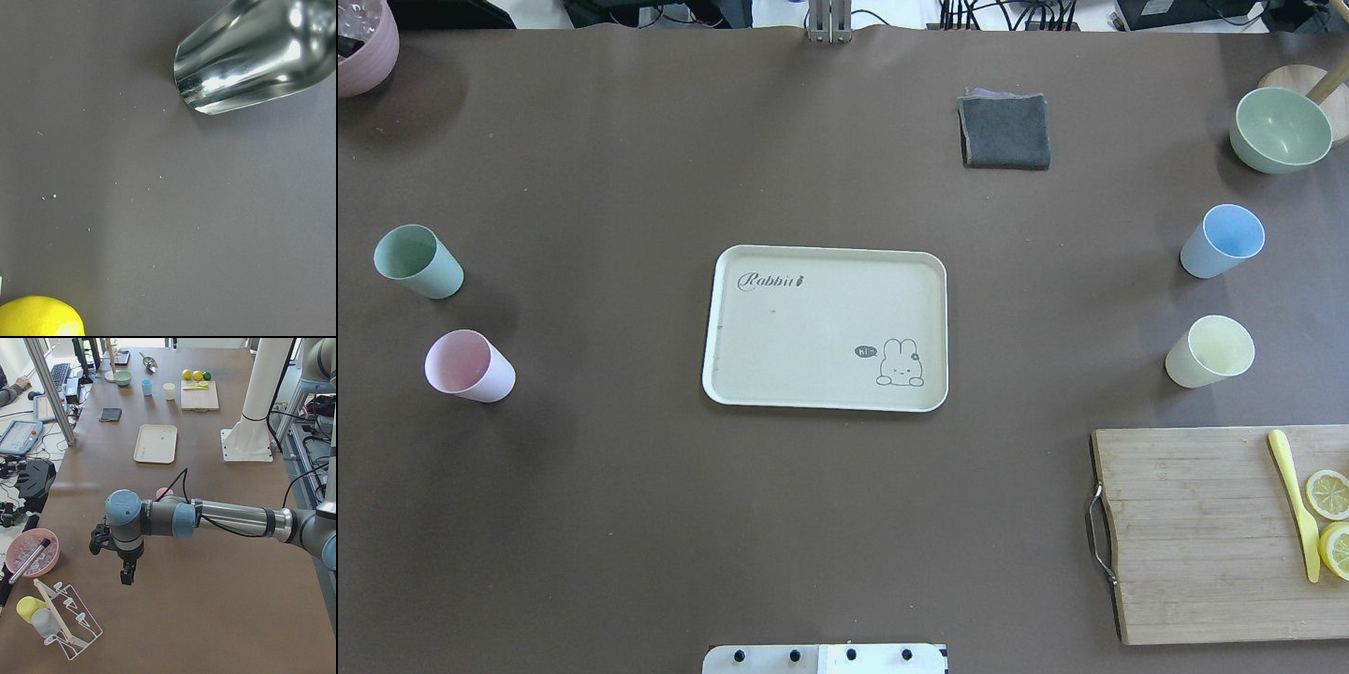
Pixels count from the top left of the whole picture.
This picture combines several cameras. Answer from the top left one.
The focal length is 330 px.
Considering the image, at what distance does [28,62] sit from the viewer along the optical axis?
0.31 meters

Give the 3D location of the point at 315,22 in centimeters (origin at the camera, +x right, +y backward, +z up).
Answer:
(12.6, -28.9, 12.4)

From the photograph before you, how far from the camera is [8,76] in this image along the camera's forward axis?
0.31 meters

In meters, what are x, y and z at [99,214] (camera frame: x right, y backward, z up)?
(-0.066, -0.320, -0.045)

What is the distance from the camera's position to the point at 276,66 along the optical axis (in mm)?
295

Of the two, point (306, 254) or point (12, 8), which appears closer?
point (12, 8)

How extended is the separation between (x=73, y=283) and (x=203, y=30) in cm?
26.6

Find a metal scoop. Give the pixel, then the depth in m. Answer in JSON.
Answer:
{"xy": [266, 48], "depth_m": 0.293}

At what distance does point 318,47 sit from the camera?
29.3 cm

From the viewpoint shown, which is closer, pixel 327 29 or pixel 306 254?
pixel 327 29

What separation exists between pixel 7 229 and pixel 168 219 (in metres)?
0.16

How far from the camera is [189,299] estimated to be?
1.085ft

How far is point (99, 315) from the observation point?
1.072 feet

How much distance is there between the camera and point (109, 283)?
325 mm

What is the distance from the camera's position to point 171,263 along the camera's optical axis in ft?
1.07

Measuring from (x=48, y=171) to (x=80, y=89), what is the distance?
84 millimetres

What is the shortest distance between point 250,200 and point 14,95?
0.810 ft
